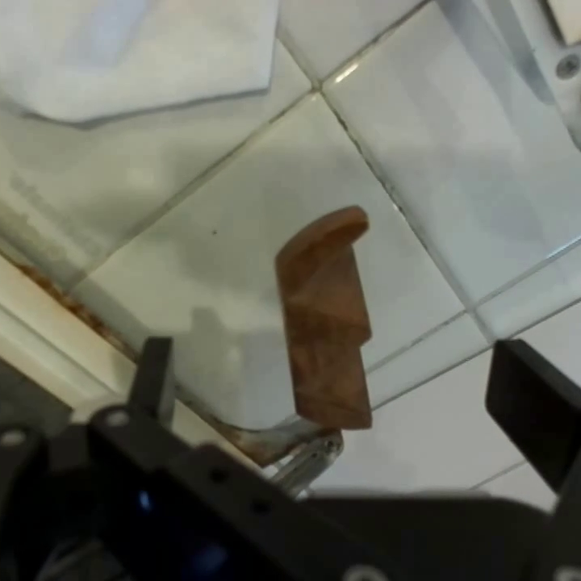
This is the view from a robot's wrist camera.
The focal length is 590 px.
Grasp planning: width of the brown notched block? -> 2.5 cm.
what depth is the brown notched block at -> 15.8 cm.
